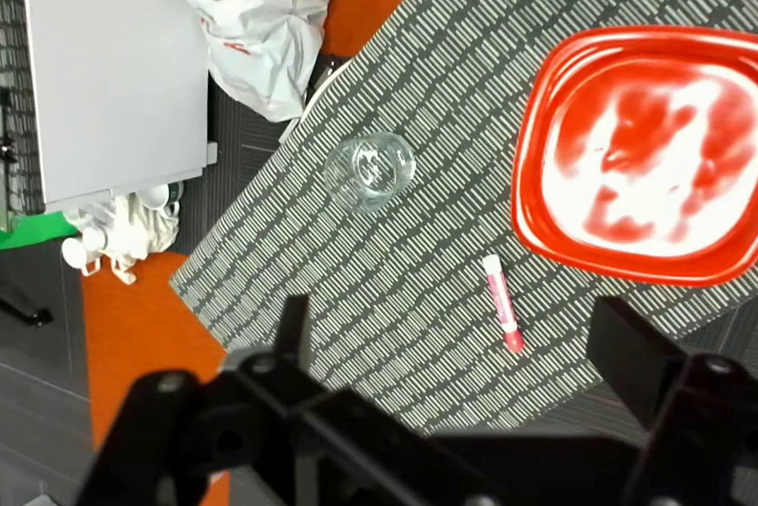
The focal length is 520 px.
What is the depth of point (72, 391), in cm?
188.3
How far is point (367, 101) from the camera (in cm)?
60.2
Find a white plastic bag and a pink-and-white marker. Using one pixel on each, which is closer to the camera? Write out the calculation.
White plastic bag: pixel (263, 32), depth ~ 101.6 cm
Pink-and-white marker: pixel (492, 260), depth ~ 59.6 cm
Depths: 59.6 < 101.6
Answer: pink-and-white marker
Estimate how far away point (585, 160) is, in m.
0.526
